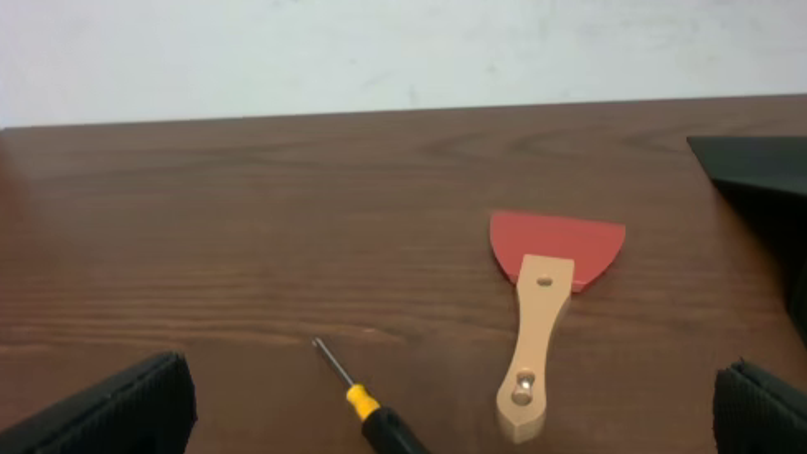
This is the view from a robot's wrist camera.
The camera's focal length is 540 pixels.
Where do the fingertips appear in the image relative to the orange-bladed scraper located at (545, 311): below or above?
below
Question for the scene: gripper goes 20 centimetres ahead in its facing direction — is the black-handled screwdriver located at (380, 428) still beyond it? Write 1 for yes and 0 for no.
0
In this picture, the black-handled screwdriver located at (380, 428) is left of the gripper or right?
left
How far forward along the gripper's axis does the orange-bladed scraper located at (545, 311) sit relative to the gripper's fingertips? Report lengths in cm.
18.3 centimetres
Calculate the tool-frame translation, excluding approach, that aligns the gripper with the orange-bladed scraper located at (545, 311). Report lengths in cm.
5.2 centimetres to the right / 12.6 centimetres down
